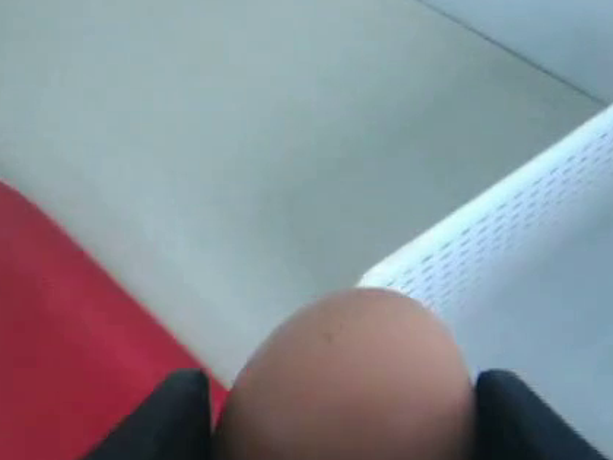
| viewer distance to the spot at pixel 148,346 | 0.357 metres |
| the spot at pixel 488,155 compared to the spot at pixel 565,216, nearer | the spot at pixel 565,216 |
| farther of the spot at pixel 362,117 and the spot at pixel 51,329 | the spot at pixel 362,117 |
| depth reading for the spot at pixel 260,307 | 0.374 metres |
